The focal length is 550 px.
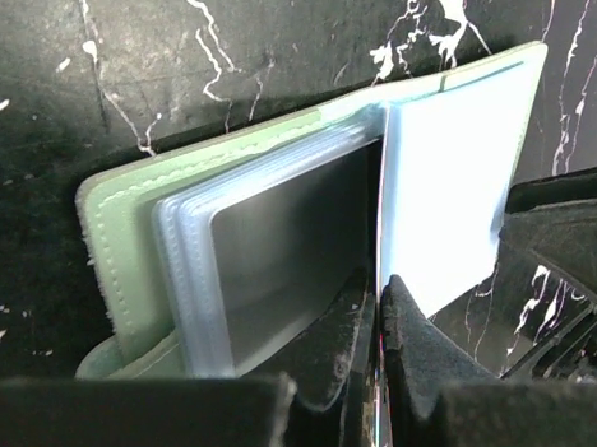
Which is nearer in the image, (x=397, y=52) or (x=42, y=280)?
(x=42, y=280)

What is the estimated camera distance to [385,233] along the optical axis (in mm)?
165

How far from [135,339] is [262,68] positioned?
68mm

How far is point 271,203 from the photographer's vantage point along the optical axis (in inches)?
5.40

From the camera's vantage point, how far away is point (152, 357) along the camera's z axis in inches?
5.35

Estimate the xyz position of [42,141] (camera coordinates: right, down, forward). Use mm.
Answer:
(-45, -15, 106)

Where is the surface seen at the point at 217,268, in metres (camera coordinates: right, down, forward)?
(-0.018, 0.010, 0.133)

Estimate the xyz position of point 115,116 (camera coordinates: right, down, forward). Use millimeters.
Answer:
(-34, -21, 112)

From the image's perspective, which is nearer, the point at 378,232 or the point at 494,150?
the point at 378,232

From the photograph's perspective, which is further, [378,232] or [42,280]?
[378,232]

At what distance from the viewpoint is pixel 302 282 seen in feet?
0.51

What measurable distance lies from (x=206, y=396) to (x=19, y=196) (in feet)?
0.28

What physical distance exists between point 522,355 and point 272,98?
28.2 centimetres

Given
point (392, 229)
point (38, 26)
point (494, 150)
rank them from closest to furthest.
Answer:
1. point (38, 26)
2. point (392, 229)
3. point (494, 150)

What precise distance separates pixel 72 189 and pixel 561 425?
0.337 feet

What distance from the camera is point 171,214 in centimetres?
12.1

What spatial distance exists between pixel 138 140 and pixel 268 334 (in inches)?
2.56

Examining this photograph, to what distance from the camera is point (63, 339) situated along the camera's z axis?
12.7 centimetres

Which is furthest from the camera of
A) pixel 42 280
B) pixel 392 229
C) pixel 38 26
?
pixel 392 229

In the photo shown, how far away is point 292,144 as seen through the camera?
13.8cm

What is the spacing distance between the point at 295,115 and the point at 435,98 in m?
0.05

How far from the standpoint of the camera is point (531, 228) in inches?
7.85

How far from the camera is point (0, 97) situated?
9.9 cm
